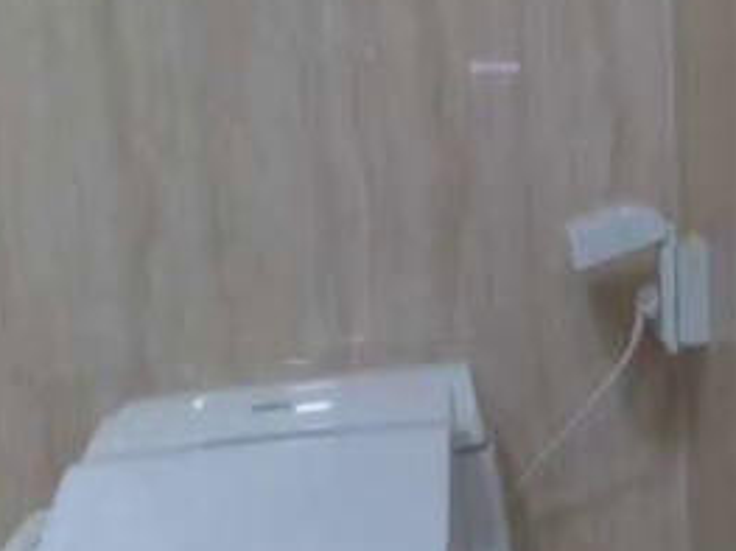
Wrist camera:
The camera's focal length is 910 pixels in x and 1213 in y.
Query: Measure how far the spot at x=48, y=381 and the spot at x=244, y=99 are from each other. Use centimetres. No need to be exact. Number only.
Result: 34
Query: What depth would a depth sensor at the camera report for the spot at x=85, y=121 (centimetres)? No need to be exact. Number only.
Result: 112
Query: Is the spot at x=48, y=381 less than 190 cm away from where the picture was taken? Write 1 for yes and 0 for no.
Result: 1
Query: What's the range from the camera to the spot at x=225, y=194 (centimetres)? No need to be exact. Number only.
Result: 111
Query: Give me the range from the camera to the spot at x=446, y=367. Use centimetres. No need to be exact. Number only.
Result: 103
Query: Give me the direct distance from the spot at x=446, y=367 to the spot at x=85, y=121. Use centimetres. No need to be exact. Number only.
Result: 48
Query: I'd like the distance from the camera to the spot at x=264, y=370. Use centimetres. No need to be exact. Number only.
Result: 110
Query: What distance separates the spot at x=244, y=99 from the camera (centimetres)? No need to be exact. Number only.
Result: 110
